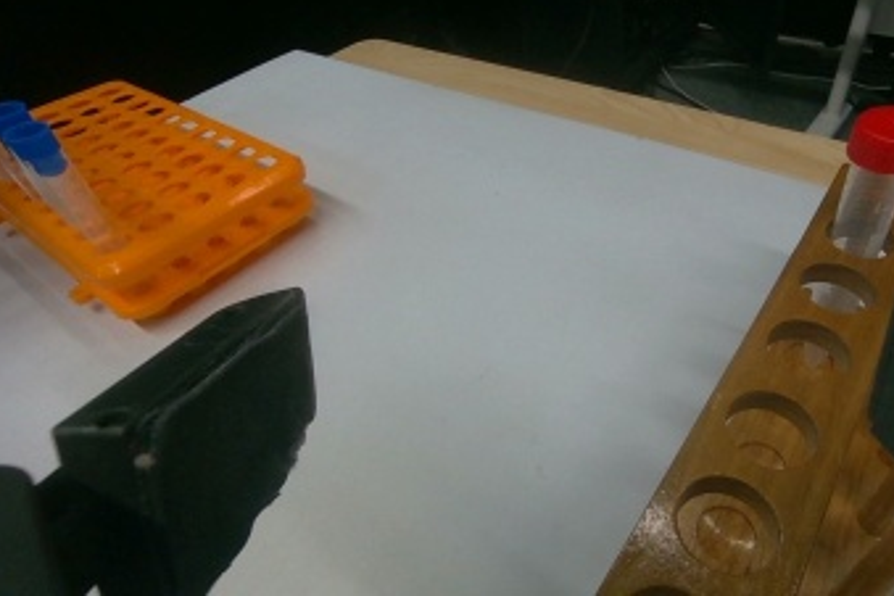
Query: If the plastic sample tube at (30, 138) gets picked up only if it is not farther from the camera than the red cap at (892, 141), does the plastic sample tube get picked up?
Result: no
Query: Suppose I rotate this shot 90° counterclockwise to make it portrait. Will the red cap at (892, 141) sit lower or higher in the frame than the plastic sample tube?
Result: higher
Query: If the red cap at (892, 141) gets picked up only if it is not farther from the camera than the plastic sample tube, does the red cap at (892, 141) get picked up?
Result: yes
Query: If the plastic sample tube and the red cap at (892, 141) swapped places, would the plastic sample tube end up farther right in the picture?
Result: yes
